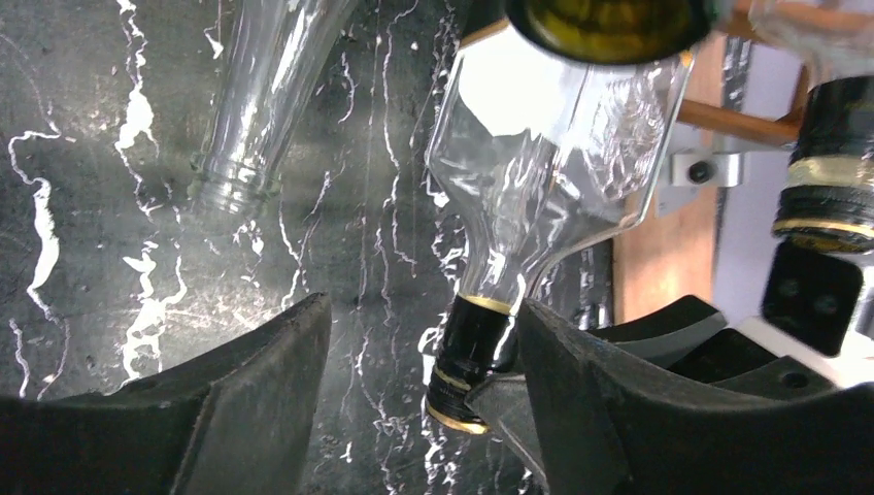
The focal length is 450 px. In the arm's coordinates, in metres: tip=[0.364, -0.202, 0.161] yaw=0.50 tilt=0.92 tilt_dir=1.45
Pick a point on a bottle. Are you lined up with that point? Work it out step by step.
Bottle: at (824, 28)
Where the gripper would land if it went straight down: (276, 248)
Offset right in the picture ≈ 0.131 m
Offset up in the picture ≈ 0.095 m
Picture right, in the arm's axes = (cos(yaw), sin(yaw)) = (cos(0.50), sin(0.50)) = (0.878, 0.479)
Picture up, in the arm's axes = (-sin(yaw), cos(yaw)) = (-0.479, 0.878)
Move = offset right × picture right + offset up × picture up = 0.131 × (0.878, 0.479) + 0.095 × (-0.479, 0.878) = (0.070, 0.146) m
New position = tip + move = (0.364, -0.202) + (0.070, 0.146) = (0.434, -0.056) m
Distance to move = √(0.070² + 0.146²) = 0.162 m
Lined up (within 0.02 m)? 0.162 ≥ 0.02, so no
